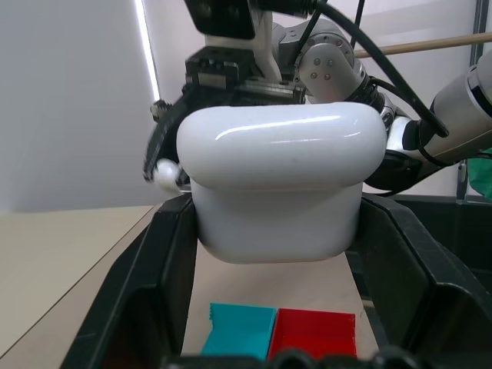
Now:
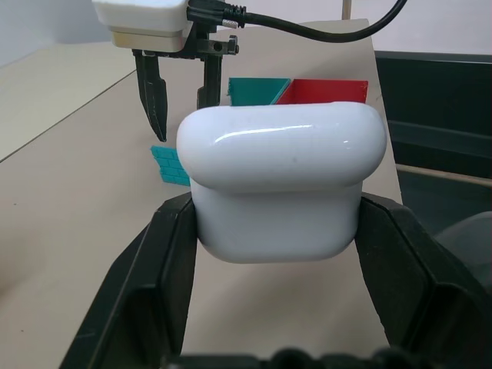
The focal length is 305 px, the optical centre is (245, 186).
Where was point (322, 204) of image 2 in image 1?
moved
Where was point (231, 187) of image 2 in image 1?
moved
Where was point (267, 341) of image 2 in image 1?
out of view
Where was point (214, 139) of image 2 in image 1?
moved
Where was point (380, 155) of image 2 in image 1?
on the gripper
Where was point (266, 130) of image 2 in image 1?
moved
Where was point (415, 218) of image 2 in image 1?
on the gripper
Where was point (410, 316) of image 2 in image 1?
on the gripper
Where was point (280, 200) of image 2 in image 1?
moved
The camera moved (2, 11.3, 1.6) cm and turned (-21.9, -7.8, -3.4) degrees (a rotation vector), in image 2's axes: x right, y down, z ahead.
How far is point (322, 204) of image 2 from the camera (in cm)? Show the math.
Match in image 1: it moved, so can't triangulate
Estimated depth ≈ 8.2 cm
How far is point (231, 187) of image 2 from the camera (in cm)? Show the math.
Match in image 1: it moved, so can't triangulate
Estimated depth ≈ 7.4 cm
